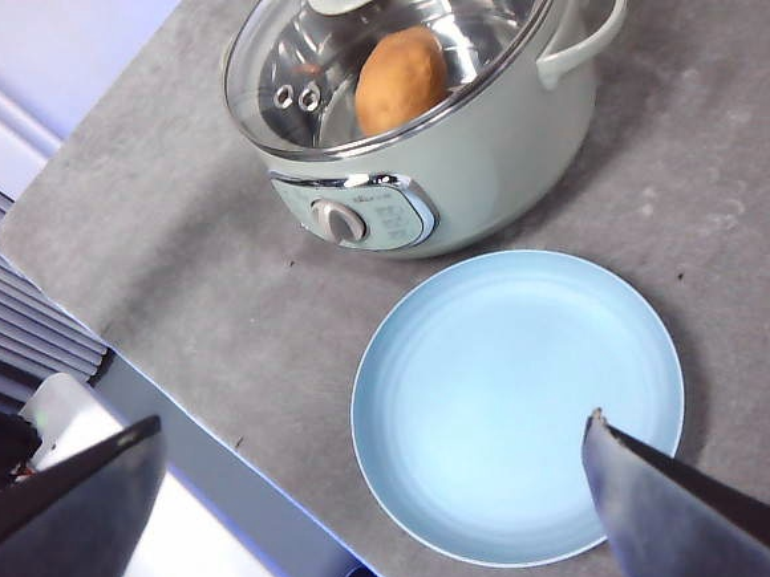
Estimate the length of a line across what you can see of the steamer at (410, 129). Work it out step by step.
Physical size ≈ 23.4 cm
Opposite edges: (239, 129), (587, 129)
Size in the image = 587 − 239 = 348 px
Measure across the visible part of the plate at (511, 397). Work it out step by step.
Physical size ≈ 20.0 cm
Opposite edges: (402, 527), (627, 283)
Size in the image = √((627 − 402)² + (527 − 283)²) = 332 px
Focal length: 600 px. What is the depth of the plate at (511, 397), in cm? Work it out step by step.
Depth = focal length × physical size / size in the image = 600 × 20.0 / 332 = 36.1 cm
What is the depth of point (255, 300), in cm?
52.1
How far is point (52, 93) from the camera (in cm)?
132.8
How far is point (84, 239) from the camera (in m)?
0.68
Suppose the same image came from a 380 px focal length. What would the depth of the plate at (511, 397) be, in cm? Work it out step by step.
Depth = focal length × physical size / size in the image = 380 × 20.0 / 332 = 22.9 cm
